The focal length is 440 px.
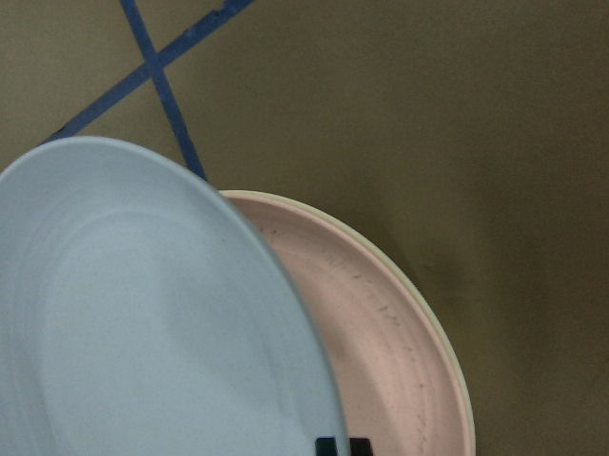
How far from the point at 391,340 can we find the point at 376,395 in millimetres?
31

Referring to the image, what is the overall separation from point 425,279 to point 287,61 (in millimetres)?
128

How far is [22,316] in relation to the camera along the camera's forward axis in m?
0.217

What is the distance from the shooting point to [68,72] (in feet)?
0.943

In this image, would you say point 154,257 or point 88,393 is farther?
point 88,393

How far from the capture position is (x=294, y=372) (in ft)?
0.549

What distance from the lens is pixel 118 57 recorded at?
0.268 m

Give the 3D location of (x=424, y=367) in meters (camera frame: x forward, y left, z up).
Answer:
(0.193, -0.052, -0.062)

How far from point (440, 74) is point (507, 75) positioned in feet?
0.090

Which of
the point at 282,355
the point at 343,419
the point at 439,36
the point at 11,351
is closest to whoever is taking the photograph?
the point at 343,419

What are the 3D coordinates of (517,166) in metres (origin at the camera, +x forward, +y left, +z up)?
(0.187, -0.090, 0.026)

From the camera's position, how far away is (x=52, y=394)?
21.8cm

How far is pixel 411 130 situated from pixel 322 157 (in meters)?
0.046

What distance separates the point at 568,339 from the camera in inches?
7.38

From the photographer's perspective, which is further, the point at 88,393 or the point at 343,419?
the point at 88,393

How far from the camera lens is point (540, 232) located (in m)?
0.187

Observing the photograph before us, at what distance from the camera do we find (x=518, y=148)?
0.611 feet

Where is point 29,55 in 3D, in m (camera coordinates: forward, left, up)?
(0.301, 0.190, 0.118)

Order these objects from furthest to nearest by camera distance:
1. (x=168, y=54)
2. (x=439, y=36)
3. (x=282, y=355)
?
(x=168, y=54), (x=439, y=36), (x=282, y=355)

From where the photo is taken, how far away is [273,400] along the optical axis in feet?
0.573

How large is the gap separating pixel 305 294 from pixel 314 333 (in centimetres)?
5.9

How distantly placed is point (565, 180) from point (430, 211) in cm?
5.5
